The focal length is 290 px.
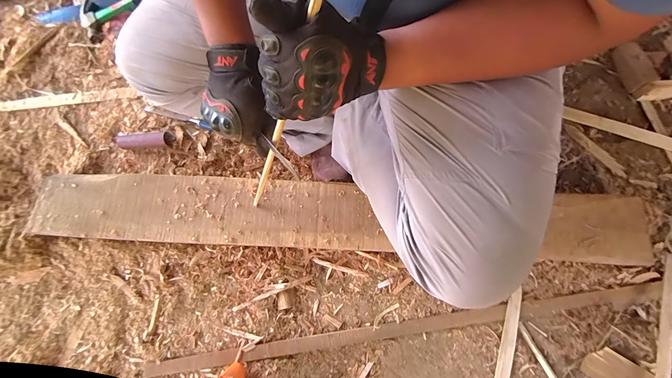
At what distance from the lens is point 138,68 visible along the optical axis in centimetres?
45.3

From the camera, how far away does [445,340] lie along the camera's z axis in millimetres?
514

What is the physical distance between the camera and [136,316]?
1.783ft

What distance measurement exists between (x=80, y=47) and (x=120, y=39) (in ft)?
0.92

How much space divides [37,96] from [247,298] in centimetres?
61.7

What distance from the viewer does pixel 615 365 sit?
1.587 ft

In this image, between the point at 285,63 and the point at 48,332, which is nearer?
the point at 285,63

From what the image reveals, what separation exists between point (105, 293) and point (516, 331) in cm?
76.5

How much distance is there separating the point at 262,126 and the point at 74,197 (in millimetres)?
419

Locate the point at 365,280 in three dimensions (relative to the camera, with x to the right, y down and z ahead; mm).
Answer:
(56, 171, 536)

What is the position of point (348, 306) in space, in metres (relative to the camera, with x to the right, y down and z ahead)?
(0.024, 0.221, 0.535)

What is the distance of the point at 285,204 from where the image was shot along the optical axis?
51.6 centimetres

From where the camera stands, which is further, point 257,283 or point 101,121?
point 101,121

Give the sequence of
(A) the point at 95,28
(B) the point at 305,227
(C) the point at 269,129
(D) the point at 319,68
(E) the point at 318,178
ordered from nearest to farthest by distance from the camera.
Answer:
1. (D) the point at 319,68
2. (C) the point at 269,129
3. (B) the point at 305,227
4. (E) the point at 318,178
5. (A) the point at 95,28

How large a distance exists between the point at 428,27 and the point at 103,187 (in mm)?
598

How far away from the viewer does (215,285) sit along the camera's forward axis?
54.4cm

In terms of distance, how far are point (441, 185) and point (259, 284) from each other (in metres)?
0.39

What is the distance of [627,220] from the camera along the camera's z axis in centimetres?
51.1

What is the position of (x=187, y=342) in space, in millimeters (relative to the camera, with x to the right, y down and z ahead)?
(-275, 284, 527)

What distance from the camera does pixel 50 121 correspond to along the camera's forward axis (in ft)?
1.96

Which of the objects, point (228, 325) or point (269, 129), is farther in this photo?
point (228, 325)

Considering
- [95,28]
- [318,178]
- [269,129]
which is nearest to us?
[269,129]

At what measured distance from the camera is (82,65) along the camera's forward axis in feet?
2.02
